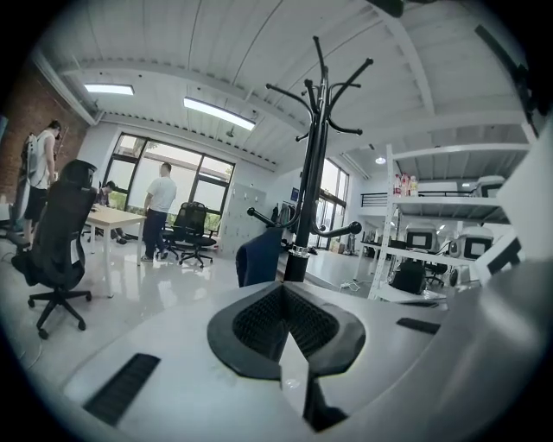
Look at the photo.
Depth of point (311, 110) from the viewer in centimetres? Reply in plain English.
Around 29 cm.

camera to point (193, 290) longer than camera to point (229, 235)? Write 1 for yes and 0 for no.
0

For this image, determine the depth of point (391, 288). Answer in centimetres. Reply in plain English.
Depth: 84 cm.

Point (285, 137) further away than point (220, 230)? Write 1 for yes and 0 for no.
0

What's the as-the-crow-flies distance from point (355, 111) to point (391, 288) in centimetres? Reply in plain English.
About 226 cm apart.

